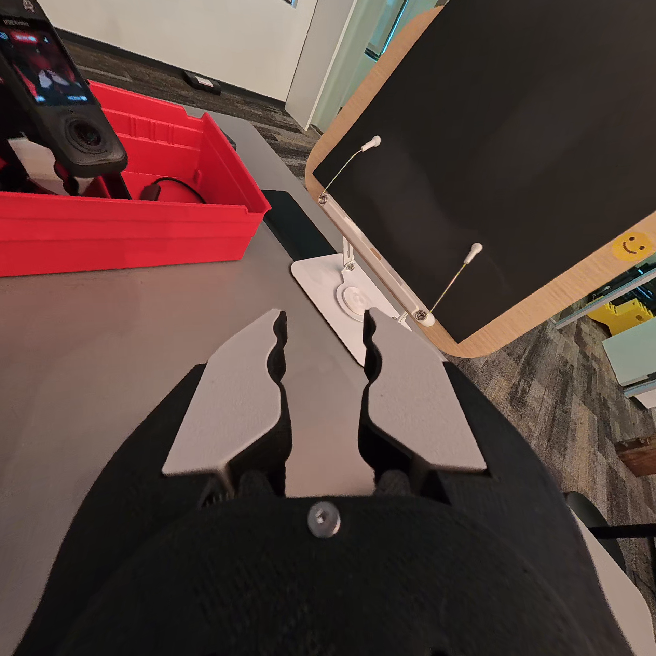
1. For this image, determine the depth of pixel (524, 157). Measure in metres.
0.269
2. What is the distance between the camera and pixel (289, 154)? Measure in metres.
2.458
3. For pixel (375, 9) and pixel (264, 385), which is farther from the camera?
pixel (375, 9)
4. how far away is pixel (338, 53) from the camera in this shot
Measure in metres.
2.684
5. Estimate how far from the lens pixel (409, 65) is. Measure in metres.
0.306
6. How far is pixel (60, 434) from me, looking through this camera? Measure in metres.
0.220
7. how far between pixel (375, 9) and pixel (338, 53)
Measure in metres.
0.438
